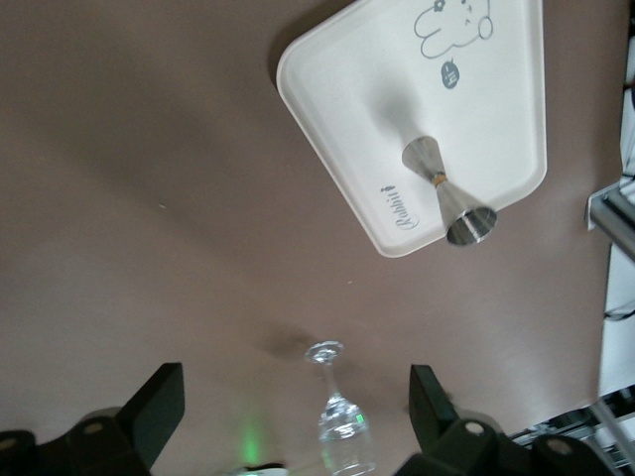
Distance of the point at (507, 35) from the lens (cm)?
33.3
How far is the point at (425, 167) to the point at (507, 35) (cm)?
13.2
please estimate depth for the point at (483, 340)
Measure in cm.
79.4
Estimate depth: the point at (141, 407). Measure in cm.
11.7
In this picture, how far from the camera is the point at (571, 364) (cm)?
103.0
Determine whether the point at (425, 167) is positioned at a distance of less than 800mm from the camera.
Yes.
